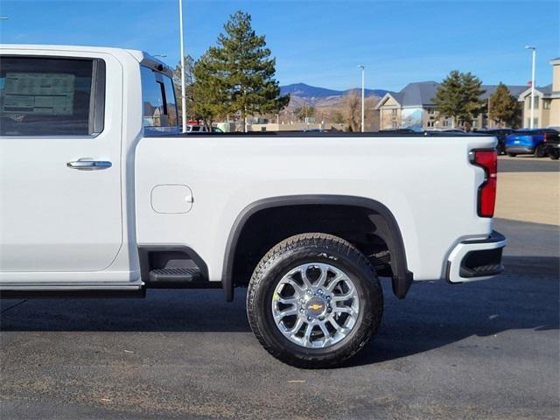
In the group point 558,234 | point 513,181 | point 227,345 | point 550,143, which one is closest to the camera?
point 227,345

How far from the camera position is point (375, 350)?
4617 millimetres

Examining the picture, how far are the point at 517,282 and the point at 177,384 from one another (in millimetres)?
4400

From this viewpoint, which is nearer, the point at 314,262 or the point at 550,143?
the point at 314,262

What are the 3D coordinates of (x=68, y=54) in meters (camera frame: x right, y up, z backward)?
(-1.50, 1.10, -4.24)

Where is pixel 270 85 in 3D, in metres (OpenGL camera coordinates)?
(-0.68, 9.26, -44.38)

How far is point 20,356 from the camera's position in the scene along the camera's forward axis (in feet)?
14.6

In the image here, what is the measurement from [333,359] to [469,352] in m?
1.18

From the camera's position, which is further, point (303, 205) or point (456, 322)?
point (456, 322)

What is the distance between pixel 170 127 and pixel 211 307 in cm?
176

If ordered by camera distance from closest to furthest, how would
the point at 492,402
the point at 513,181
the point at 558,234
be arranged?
the point at 492,402 → the point at 558,234 → the point at 513,181

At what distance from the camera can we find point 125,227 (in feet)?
13.5

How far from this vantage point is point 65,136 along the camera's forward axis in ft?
13.6

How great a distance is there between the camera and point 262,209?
4074 millimetres

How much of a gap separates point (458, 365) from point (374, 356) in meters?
0.61

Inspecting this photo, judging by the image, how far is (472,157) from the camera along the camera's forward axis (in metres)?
4.04

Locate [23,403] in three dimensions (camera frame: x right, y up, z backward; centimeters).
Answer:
(-159, -120, -370)

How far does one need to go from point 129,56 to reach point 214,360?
2303 millimetres

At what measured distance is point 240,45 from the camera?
143ft

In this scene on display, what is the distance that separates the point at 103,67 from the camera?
427 cm

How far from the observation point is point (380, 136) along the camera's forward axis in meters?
4.16

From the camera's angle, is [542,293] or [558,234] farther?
[558,234]

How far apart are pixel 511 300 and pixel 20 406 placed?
15.1 feet
